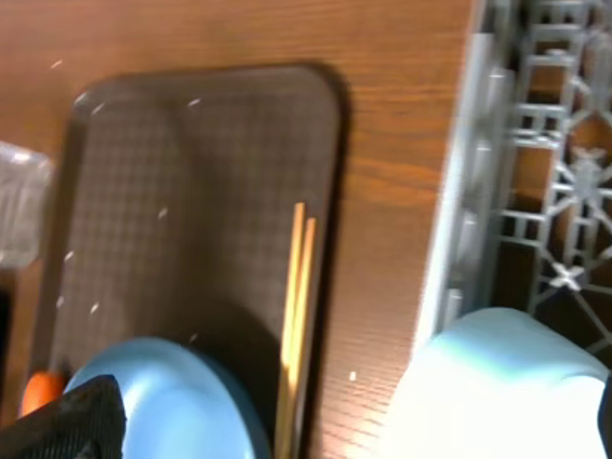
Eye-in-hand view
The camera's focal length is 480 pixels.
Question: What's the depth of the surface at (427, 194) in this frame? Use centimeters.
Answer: Somewhere near 32.2 cm.

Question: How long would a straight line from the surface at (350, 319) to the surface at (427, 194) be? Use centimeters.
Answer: My estimate is 10.3 cm.

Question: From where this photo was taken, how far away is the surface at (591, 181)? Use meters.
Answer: The depth is 0.258 m.

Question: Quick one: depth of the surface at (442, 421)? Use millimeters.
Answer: Roughly 185 mm.

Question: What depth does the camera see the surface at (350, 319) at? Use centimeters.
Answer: About 34.0 cm.

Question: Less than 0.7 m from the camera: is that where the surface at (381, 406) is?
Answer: yes

